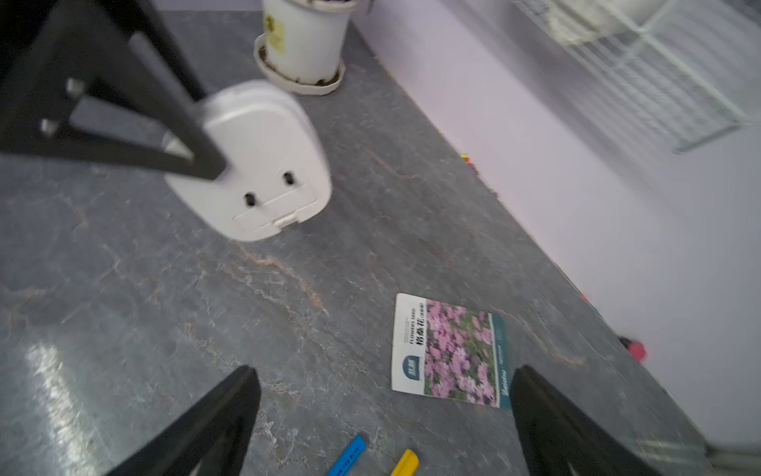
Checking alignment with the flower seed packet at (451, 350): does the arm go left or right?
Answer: Right
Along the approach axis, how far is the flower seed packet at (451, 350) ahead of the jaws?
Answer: 18.9 centimeters
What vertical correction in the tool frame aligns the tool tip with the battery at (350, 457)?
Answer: 21.6 centimeters down
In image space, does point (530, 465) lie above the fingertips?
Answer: No
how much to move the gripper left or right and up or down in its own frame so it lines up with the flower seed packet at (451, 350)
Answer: 8.9 centimeters right and 20.2 centimeters down
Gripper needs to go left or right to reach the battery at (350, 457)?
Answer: Left
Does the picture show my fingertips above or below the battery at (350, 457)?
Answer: Above
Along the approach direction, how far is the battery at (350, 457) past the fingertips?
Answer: 8.0 centimeters
